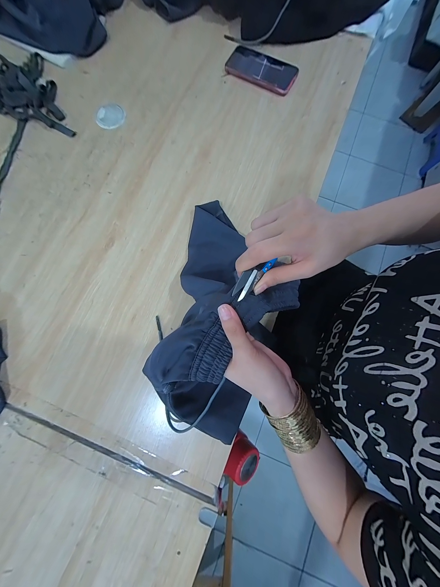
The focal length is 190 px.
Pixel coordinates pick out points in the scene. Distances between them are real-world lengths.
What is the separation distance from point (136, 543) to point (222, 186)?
2.086ft

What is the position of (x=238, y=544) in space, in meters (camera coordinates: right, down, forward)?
(0.089, 1.226, 0.922)

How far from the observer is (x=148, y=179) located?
15.70 inches

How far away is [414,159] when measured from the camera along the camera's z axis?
131.6cm

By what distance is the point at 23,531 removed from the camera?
0.971ft

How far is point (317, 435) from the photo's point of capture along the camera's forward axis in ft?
0.718

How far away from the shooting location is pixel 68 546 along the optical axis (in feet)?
0.951

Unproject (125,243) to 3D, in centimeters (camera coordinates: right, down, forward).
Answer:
(-18.8, -9.9, 37.4)

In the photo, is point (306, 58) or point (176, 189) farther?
point (306, 58)

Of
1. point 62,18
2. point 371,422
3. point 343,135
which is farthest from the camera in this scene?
point 343,135

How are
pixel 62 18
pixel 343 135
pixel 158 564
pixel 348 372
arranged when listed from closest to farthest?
1. pixel 348 372
2. pixel 158 564
3. pixel 62 18
4. pixel 343 135

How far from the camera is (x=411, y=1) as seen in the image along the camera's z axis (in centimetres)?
49.3

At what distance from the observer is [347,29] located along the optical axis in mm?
462

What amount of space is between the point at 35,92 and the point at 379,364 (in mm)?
777

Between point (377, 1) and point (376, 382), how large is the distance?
0.868 m

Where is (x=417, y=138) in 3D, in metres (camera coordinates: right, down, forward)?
(1.409, -1.105, 1.348)

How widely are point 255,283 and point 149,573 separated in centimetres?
46.1

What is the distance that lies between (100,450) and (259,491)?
123.9 centimetres

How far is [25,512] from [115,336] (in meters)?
0.295

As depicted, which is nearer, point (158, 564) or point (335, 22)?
point (158, 564)

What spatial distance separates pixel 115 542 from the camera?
289mm

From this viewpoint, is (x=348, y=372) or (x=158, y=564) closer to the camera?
(x=348, y=372)

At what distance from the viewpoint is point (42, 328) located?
0.346 metres
